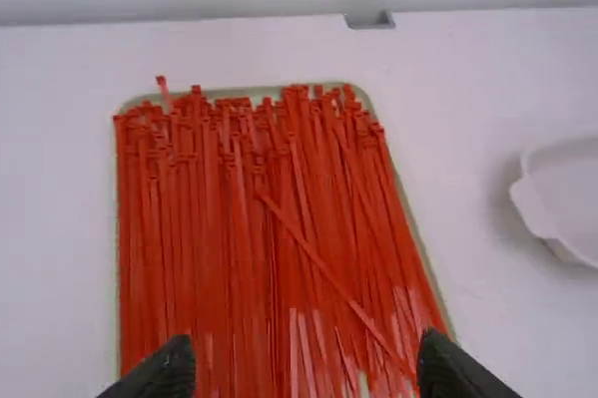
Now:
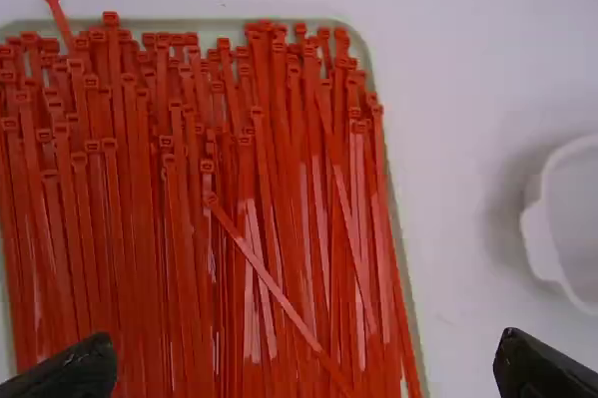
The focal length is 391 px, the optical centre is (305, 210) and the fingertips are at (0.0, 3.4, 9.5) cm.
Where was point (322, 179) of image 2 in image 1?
[343, 176]
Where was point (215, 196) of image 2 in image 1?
[263, 187]
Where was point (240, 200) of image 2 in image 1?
[282, 191]
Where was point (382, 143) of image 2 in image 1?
[387, 152]
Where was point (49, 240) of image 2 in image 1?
[150, 215]
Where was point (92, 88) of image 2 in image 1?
[182, 124]
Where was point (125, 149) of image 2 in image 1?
[202, 160]
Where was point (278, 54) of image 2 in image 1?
[303, 101]
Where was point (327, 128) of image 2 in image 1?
[343, 145]
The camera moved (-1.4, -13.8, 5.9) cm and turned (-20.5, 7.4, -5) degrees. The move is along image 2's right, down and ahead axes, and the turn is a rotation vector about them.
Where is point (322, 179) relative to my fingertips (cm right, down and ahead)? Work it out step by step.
Same point in image 1: (343, 176)
Lens distortion: small
With the camera's turn undone = (343, 176) rotated by (20.5, -7.4, 5) degrees = (303, 26)
Shift in y = 26 - 179 = -153 px
Pixels from centre = 26 - 210 = -184 px
Depth = (focal length · move down - pixels from centre · move ahead) / shift = (391 · (-13.8) - (-184) · 5.9) / (-153) = (-5395.8 - (-1085.6)) / (-153) = -4310.2 / (-153) = 28.2 cm
Right of the camera = (x - centre x) · depth / focal length = (322 - 305) · 28.2 / 391 = 1.2 cm
Down from the camera = (y - centre y) · depth / focal length = (179 - 210) · 28.2 / 391 = -2.2 cm
From the fingertips = (right, down, depth) - fingertips = (1.2, -2.2, 28.2) - (0.0, 3.4, 9.5) = (1.2, -5.6, 18.7) cm
Between the fingers? no
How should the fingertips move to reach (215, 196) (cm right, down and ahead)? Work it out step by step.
Same point in image 1: (263, 187)
Lens distortion: small
With the camera's turn undone = (263, 187) rotated by (20.5, -7.4, 5) degrees = (213, 28)
Shift in y = 28 - 196 = -168 px
Pixels from centre = 28 - 210 = -182 px
Depth = (focal length · move down - pixels from centre · move ahead) / shift = (391 · (-13.8) - (-182) · 5.9) / (-168) = (-5395.8 - (-1073.8)) / (-168) = -4322 / (-168) = 25.7 cm
Right of the camera = (x - centre x) · depth / focal length = (215 - 305) · 25.7 / 391 = -5.9 cm
Down from the camera = (y - centre y) · depth / focal length = (196 - 210) · 25.7 / 391 = -0.9 cm
From the fingertips = (right, down, depth) - fingertips = (-5.9, -0.9, 25.7) - (0.0, 3.4, 9.5) = (-5.9, -4.3, 16.2) cm
Between the fingers? no
